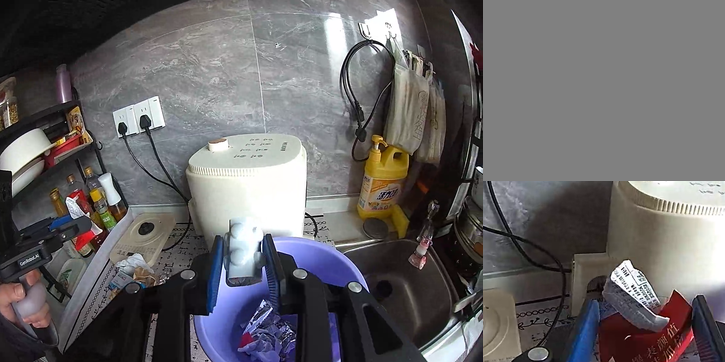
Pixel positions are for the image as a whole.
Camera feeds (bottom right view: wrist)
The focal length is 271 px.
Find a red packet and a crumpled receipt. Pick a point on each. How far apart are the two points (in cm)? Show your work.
Red packet: pixel (652, 358), depth ≈ 11.1 cm
Crumpled receipt: pixel (633, 294), depth ≈ 11.5 cm
Offset in the image plane ≈ 3.0 cm
Depth offset = 11.5 − 11.1 = 0.4 cm
Total distance = √(offset in the image plane² + depth offset²) = √(3.0² + 0.4²) = 3.0 cm
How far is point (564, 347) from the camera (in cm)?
8.4
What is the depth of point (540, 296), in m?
0.477
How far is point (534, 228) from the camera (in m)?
0.439
